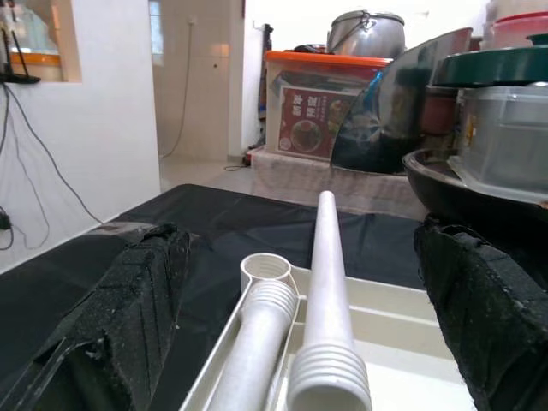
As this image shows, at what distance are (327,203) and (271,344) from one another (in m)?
0.281

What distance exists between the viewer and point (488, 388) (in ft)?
0.233

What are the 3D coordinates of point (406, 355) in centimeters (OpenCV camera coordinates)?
(11.5, 13.3, 30.3)

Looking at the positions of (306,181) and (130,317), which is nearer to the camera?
(130,317)

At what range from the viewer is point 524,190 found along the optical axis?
495 millimetres

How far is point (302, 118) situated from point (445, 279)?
3.026ft

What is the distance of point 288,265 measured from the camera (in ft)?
1.277

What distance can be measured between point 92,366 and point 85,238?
48.7 cm

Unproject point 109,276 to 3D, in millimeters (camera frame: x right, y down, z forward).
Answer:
(-34, 15, 72)

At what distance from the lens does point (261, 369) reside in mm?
255

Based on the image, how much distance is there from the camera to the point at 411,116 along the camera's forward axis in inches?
35.59

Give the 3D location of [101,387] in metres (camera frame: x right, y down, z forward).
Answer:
(-0.030, 0.032, 0.060)

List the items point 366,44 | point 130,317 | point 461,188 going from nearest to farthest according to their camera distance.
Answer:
point 130,317 < point 461,188 < point 366,44

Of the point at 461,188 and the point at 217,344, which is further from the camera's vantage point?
the point at 461,188

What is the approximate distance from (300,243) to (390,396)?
265mm

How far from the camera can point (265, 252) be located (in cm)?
48.1

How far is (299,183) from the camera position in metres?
0.990

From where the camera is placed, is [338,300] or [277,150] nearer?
[338,300]

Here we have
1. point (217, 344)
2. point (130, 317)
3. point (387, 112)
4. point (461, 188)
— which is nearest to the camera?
point (130, 317)

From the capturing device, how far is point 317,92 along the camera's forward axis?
93.9cm

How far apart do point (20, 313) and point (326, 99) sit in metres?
0.808

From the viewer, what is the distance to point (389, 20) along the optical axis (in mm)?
1372

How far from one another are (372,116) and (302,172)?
0.237 meters
